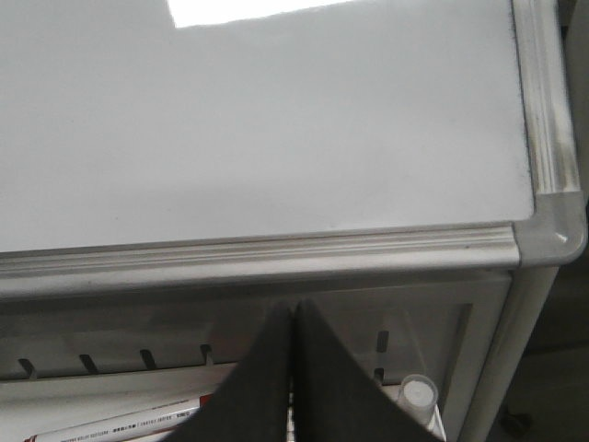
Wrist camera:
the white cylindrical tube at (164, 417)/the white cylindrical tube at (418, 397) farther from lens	The white cylindrical tube at (164, 417)
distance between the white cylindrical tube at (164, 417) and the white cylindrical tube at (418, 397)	176 mm
